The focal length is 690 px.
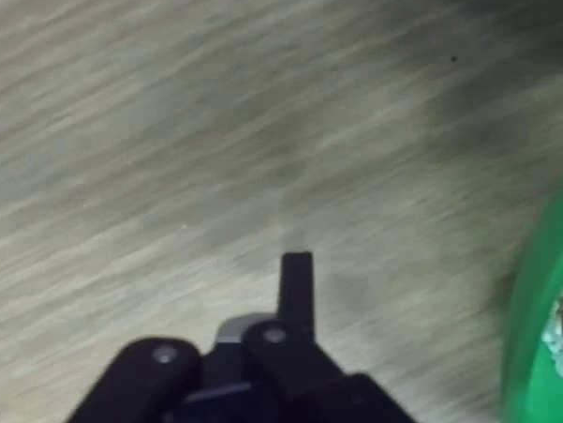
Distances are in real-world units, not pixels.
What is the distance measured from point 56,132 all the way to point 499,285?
0.126 meters

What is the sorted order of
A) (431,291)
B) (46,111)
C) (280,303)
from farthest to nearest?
1. (431,291)
2. (46,111)
3. (280,303)

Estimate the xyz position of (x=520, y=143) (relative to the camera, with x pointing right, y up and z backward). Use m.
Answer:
(0.065, 0.018, -0.184)

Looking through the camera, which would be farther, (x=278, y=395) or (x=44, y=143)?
(x=44, y=143)

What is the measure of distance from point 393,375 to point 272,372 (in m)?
0.095

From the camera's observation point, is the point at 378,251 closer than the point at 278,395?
No

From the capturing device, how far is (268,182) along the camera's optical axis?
18.0 cm

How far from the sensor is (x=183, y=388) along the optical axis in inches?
4.25

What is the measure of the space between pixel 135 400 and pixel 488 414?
13.4 cm

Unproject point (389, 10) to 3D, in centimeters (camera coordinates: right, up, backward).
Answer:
(2.7, 5.1, -17.2)

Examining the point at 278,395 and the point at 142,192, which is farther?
the point at 142,192

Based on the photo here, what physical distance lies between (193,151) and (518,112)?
87mm

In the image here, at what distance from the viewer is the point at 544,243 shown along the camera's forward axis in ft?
0.481

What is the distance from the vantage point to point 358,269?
0.189m

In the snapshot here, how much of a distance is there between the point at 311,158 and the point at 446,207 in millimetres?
40

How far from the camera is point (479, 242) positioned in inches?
7.47

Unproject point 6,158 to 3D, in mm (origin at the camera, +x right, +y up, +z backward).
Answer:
(-67, 13, -173)

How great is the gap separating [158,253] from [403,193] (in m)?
0.067

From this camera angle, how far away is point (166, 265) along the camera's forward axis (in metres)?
0.184

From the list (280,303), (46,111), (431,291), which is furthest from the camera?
(431,291)

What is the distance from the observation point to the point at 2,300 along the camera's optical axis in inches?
7.19

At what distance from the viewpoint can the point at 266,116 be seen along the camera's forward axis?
17.6 centimetres

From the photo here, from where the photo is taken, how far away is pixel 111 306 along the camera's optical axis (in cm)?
18.5
